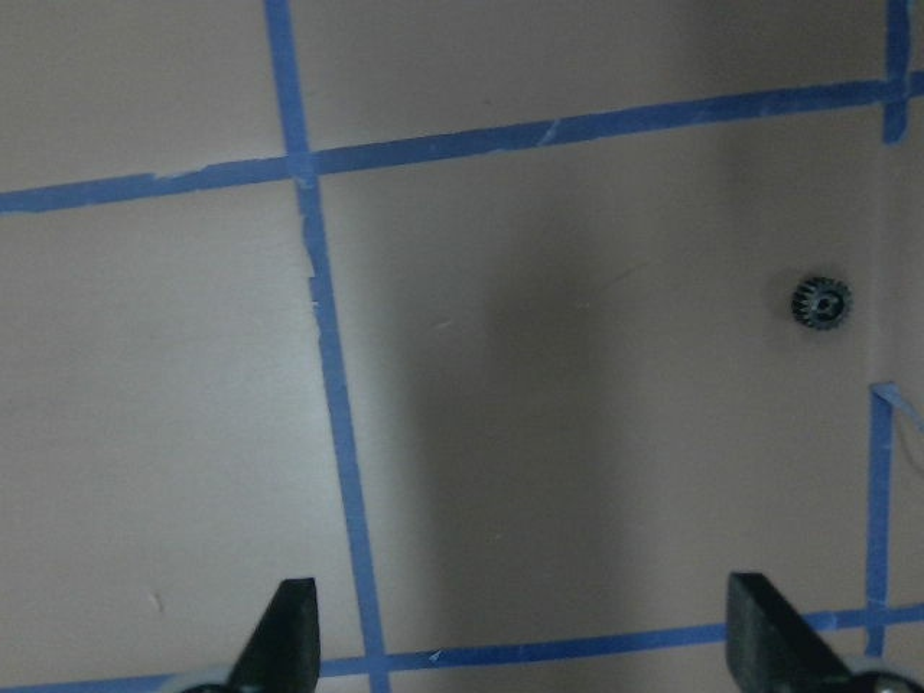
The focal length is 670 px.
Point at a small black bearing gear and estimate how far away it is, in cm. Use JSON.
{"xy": [823, 299], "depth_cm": 28.5}
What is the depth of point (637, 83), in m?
0.271
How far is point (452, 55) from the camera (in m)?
0.271
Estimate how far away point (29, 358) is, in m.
0.304
